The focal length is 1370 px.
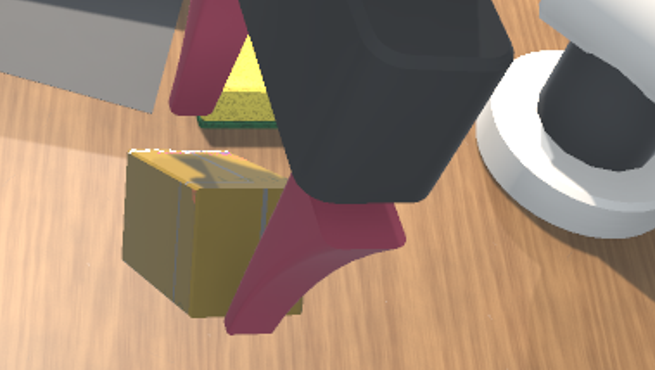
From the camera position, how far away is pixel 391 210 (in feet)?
1.10

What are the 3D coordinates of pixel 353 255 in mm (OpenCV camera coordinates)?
(6, 17, 337)

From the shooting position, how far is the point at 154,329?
28.90 inches

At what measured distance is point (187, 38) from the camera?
418 mm

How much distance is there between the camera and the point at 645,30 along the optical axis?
776 mm

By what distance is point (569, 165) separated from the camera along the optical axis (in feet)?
2.82

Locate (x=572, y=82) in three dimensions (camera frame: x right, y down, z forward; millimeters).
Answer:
(147, -62, 843)

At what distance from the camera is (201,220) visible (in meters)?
0.38

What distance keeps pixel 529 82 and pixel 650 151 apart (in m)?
0.09

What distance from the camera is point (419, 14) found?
29.5 centimetres

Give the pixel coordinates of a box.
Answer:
(196, 223)

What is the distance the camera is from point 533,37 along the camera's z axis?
38.90 inches
